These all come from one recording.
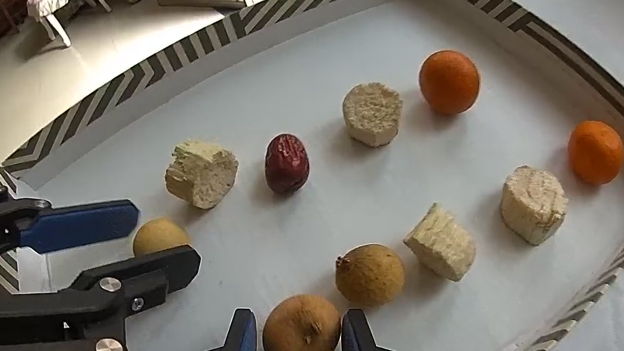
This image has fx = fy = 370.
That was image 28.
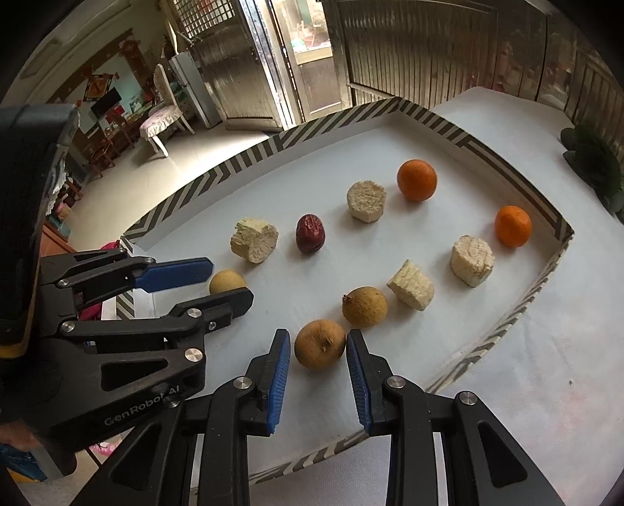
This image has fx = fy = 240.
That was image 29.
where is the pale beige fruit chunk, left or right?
right
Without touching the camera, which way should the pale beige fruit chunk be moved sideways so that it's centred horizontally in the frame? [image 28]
left
